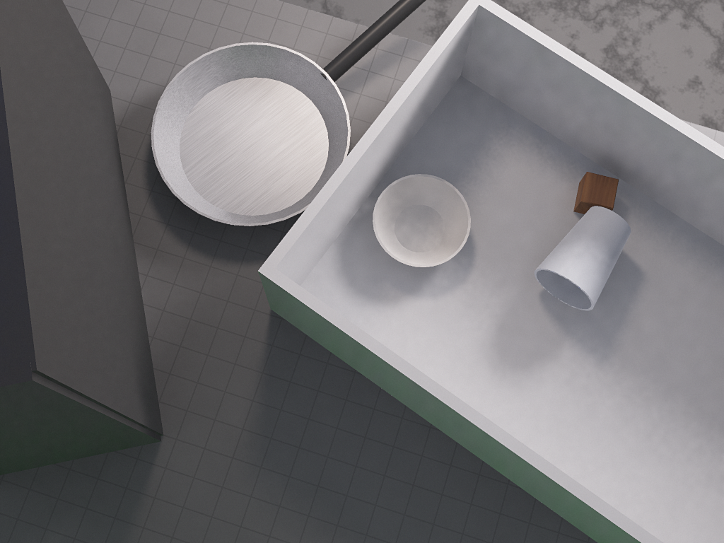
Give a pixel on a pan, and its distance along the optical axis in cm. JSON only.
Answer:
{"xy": [258, 127], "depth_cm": 116.2}

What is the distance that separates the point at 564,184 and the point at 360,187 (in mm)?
268

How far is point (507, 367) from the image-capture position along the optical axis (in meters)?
1.088

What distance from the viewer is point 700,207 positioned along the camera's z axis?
1093 millimetres

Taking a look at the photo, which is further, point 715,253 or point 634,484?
point 715,253

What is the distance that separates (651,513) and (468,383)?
251 millimetres

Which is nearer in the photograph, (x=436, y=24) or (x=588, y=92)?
(x=588, y=92)

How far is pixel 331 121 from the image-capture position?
3.782 feet

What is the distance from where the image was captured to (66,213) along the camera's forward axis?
798mm

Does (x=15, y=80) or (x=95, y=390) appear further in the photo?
(x=95, y=390)

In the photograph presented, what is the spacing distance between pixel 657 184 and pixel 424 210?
280 millimetres

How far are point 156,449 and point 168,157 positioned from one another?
0.349m

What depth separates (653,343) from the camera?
1099 mm

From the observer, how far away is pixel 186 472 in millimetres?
1051

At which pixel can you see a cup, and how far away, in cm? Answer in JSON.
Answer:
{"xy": [585, 259], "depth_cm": 104.6}

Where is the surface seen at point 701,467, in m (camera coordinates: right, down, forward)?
(0.389, 0.225, 1.061)

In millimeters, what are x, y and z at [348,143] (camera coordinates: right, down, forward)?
(-17, -154, 1114)

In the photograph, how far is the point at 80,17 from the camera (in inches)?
47.35

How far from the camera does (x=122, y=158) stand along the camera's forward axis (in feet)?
3.778
